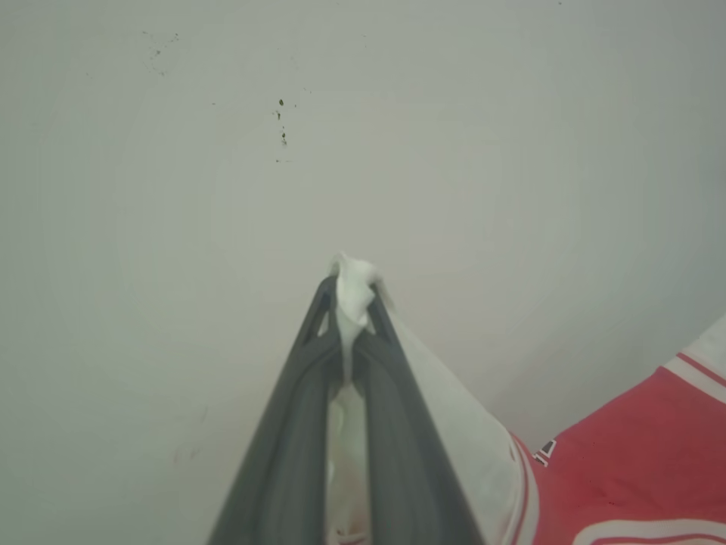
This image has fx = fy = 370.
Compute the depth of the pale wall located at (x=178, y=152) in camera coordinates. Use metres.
about 0.280 m

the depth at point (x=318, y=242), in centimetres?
about 32.1 cm

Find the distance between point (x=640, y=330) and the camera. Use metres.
about 0.453 m

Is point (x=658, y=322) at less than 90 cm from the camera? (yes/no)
yes

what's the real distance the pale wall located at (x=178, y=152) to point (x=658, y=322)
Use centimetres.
about 56.9 cm

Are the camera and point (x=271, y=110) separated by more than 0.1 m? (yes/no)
yes

